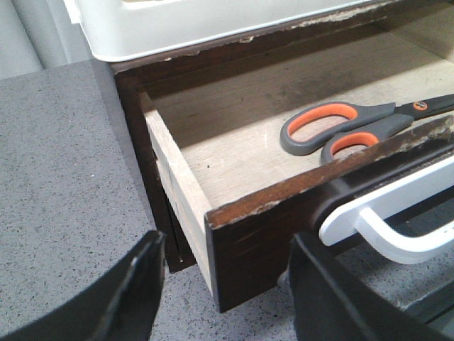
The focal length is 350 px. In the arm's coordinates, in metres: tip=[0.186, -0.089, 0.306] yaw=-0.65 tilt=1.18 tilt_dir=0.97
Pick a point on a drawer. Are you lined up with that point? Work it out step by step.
Drawer: at (244, 241)
Going straight down, the gripper lands: below the picture
Error right in the picture ≈ 0.006 m
Error up in the picture ≈ 0.022 m
Picture right, in the arm's axes = (cos(yaw), sin(yaw)) = (cos(-0.65), sin(-0.65)) = (0.796, -0.605)
Picture up, in the arm's axes = (-sin(yaw), cos(yaw)) = (0.605, 0.796)
Move = error right × picture right + error up × picture up = 0.006 × (0.796, -0.605) + 0.022 × (0.605, 0.796) = (0.018, 0.014) m
Goal = tip + move = (0.186, -0.089) + (0.018, 0.014) = (0.204, -0.075) m
Length of the move = √(0.018² + 0.014²) = 0.023 m
Lined up (within 0.02 m)? 0.023 ≥ 0.02, so no
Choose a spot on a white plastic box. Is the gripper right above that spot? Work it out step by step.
White plastic box: at (213, 20)
Going straight down, the gripper lands: below the picture
Error right in the picture ≈ -0.008 m
Error up in the picture ≈ 0.142 m
Picture right, in the arm's axes = (cos(yaw), sin(yaw)) = (cos(-0.65), sin(-0.65)) = (0.796, -0.605)
Picture up, in the arm's axes = (-sin(yaw), cos(yaw)) = (0.605, 0.796)
Move = error right × picture right + error up × picture up = -0.008 × (0.796, -0.605) + 0.142 × (0.605, 0.796) = (0.080, 0.118) m
Goal = tip + move = (0.186, -0.089) + (0.080, 0.118) = (0.266, 0.029) m
Length of the move = √(0.080² + 0.118²) = 0.143 m
Lined up (within 0.02 m)? 0.143 ≥ 0.02, so no
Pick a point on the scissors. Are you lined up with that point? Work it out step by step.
Scissors: at (340, 128)
Going straight down, the gripper lands: below the picture
Error right in the picture ≈ 0.085 m
Error up in the picture ≈ 0.156 m
Picture right, in the arm's axes = (cos(yaw), sin(yaw)) = (cos(-0.65), sin(-0.65)) = (0.796, -0.605)
Picture up, in the arm's axes = (-sin(yaw), cos(yaw)) = (0.605, 0.796)
Move = error right × picture right + error up × picture up = 0.085 × (0.796, -0.605) + 0.156 × (0.605, 0.796) = (0.162, 0.073) m
Goal = tip + move = (0.186, -0.089) + (0.162, 0.073) = (0.348, -0.016) m
Length of the move = √(0.162² + 0.073²) = 0.178 m
Lined up (within 0.02 m)? 0.178 ≥ 0.02, so no
